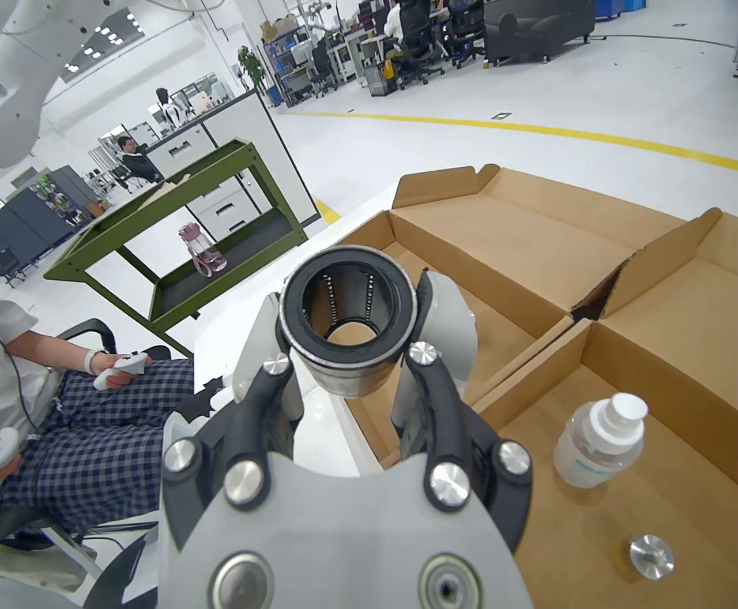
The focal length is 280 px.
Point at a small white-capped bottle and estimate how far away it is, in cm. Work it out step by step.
Position in the image: (599, 439)
Edges: (581, 405), (622, 470)
Size in the image = sqrt((622 - 581)**2 + (470 - 405)**2) = 77 px
True size ~ 4.2 cm
Depth = focal length * true size / size in the image = 280 * 4.2 / 77 = 15.3 cm
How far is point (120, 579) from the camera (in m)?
0.51
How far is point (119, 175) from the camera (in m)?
5.22
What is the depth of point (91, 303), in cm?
275.3
